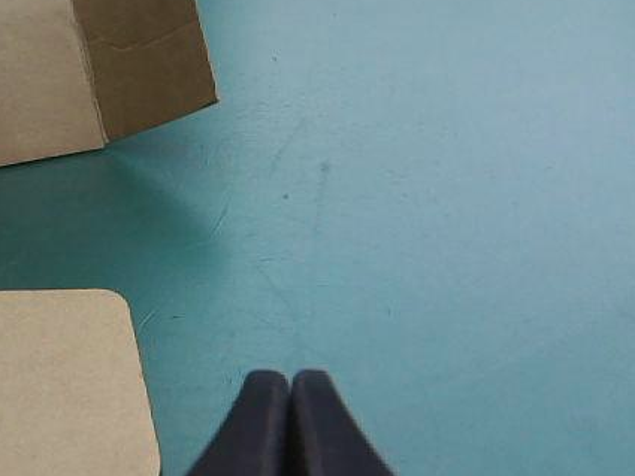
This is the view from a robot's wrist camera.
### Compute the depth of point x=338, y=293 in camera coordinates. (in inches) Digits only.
14.5

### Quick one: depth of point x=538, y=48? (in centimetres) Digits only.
56.6

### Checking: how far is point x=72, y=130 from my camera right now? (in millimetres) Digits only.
456

